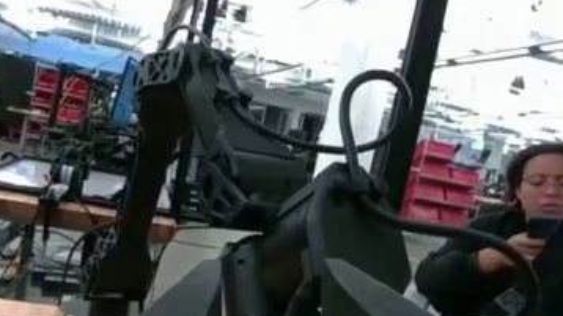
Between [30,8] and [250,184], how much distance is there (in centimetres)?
554.1

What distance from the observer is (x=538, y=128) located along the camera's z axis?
519.7 cm

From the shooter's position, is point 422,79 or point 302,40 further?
point 302,40

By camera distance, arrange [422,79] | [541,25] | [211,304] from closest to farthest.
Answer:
1. [211,304]
2. [422,79]
3. [541,25]

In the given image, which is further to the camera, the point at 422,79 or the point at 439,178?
the point at 439,178

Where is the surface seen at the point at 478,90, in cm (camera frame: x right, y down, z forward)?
(188.8, -64.1, 518.1)

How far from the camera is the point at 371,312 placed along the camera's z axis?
3.14 inches

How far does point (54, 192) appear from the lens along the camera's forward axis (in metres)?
1.613

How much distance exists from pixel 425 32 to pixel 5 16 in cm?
539.5

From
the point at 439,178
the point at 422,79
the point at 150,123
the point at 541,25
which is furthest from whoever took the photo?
the point at 439,178

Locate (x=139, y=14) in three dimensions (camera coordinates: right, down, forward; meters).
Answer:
(-1.483, -1.478, 5.269)

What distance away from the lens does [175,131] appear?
1.904 feet

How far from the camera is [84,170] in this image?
159.3 cm

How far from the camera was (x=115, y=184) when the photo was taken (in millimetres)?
1902

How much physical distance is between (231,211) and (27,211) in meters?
1.412

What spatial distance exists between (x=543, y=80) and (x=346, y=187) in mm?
5421

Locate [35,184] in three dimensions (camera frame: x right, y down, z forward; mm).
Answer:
(-895, 96, 1768)

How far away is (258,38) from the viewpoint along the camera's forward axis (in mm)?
5246

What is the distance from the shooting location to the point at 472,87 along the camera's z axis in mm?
5183

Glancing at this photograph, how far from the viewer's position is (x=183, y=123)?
57.7cm

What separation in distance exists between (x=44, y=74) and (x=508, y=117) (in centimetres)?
471.2

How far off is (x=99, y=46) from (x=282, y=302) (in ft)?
17.916
